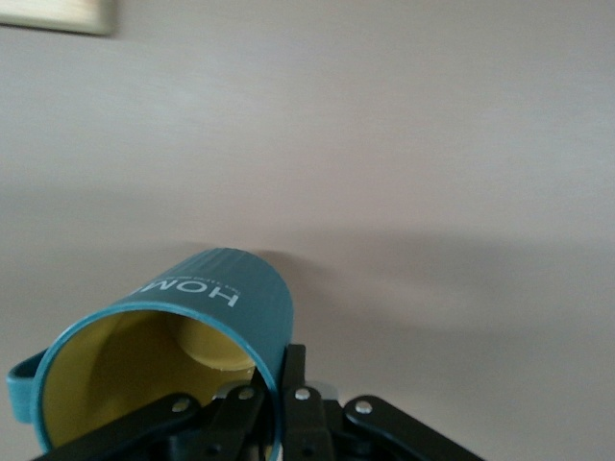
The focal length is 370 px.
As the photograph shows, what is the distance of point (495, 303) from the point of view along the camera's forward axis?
0.25 m

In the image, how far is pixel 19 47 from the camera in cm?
23.4

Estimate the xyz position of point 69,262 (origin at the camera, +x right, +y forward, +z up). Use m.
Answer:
(-0.168, 0.258, -0.021)

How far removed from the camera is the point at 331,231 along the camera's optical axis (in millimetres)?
246

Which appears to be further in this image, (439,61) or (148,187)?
(148,187)

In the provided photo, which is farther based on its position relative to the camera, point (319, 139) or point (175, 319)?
point (319, 139)

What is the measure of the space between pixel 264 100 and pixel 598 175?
21.6cm

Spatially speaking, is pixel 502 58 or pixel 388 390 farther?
pixel 388 390

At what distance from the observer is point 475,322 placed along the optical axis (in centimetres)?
25.3

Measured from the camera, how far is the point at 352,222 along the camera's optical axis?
245mm

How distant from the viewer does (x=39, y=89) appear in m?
0.24

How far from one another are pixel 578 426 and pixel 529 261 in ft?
0.42

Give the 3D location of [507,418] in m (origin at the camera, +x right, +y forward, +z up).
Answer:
(0.142, 0.263, -0.133)

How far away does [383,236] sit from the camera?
245 mm

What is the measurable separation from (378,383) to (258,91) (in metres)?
0.21

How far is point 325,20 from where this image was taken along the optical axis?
224 millimetres

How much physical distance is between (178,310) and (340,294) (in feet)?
0.49

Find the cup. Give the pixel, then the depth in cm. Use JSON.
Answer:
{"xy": [164, 365], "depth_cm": 19.4}
